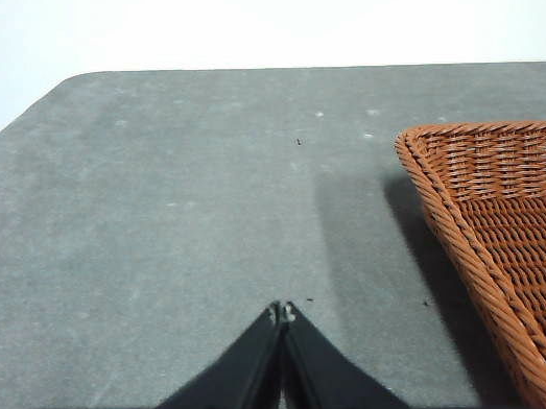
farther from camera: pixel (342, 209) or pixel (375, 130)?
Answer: Pixel (375, 130)
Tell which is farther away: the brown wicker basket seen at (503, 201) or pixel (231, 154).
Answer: Pixel (231, 154)
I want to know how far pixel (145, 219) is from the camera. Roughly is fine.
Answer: Approximately 39 centimeters
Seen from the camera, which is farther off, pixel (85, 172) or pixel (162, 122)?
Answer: Pixel (162, 122)
